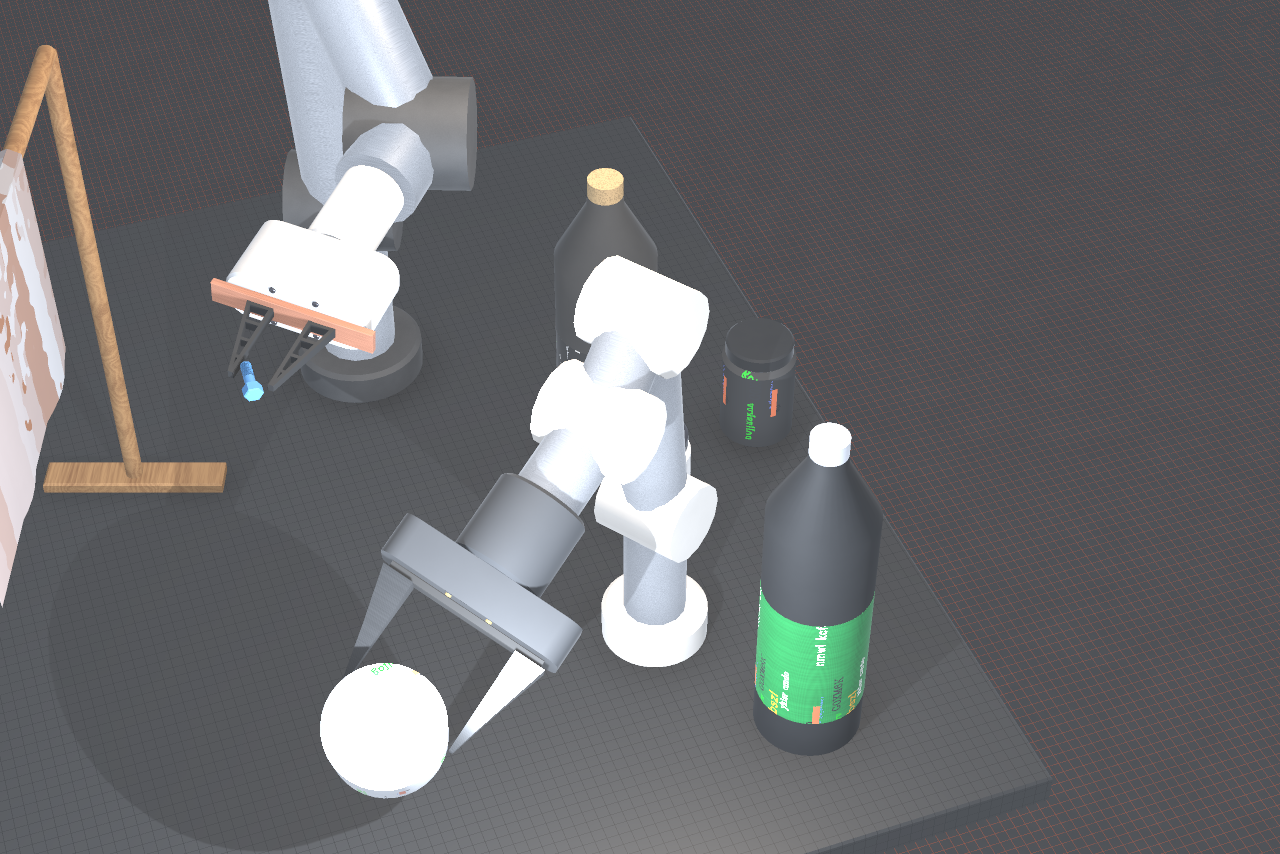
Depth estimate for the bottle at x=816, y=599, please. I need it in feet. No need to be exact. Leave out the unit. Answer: 5
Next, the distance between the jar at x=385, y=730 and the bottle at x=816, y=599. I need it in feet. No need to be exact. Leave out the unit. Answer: 1
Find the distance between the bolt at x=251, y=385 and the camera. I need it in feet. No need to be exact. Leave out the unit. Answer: 5
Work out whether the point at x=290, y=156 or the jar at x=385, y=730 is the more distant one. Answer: point at x=290, y=156
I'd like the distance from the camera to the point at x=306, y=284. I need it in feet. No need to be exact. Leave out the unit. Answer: 5
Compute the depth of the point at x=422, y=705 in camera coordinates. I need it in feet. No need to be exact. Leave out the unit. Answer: 5
